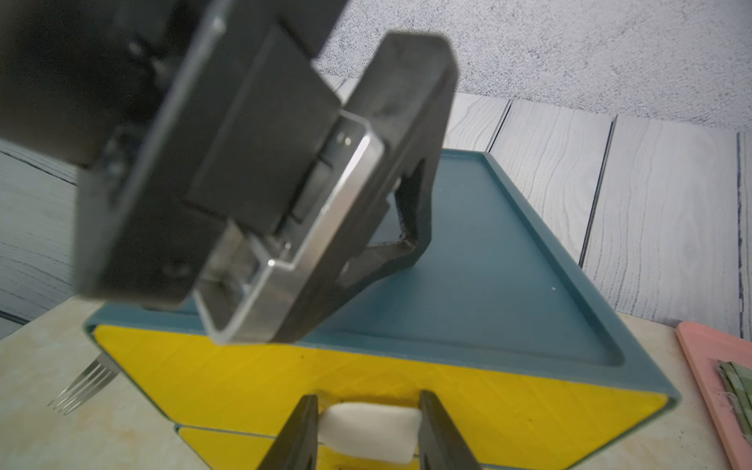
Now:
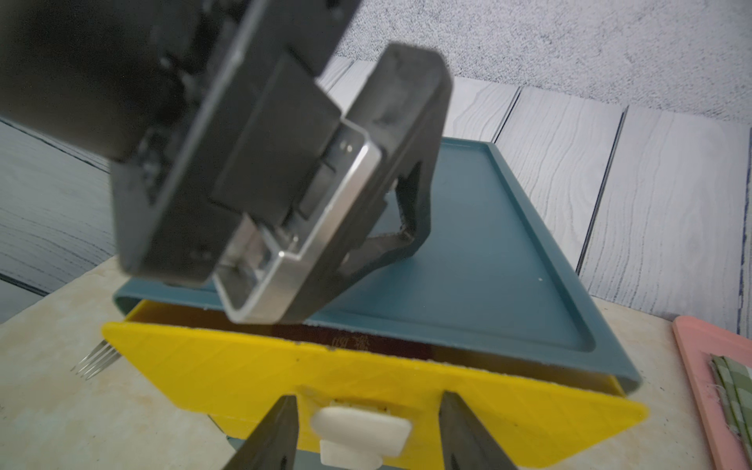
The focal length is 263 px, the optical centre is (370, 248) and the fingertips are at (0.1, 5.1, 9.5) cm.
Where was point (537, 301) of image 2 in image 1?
[552, 312]
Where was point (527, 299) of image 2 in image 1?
[541, 310]
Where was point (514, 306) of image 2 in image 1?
[528, 318]
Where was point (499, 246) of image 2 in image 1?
[505, 254]
